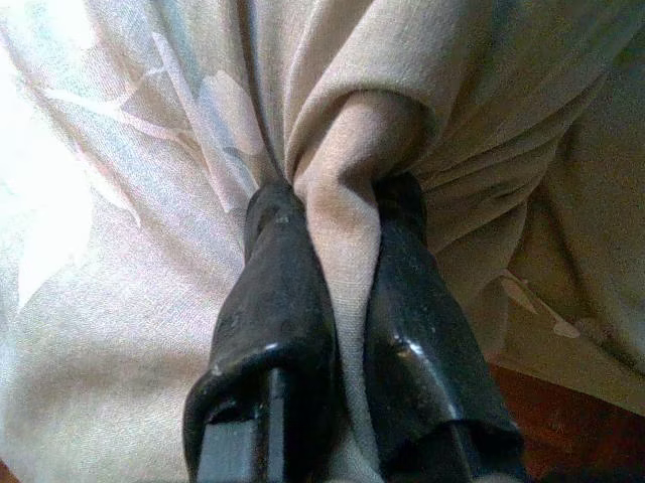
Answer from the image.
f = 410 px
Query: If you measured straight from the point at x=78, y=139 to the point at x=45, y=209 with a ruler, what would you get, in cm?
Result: 2.1cm
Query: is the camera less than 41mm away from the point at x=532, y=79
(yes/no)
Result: No
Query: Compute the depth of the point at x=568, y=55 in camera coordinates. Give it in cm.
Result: 7.2cm
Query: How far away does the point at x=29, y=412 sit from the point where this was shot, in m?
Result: 0.094m
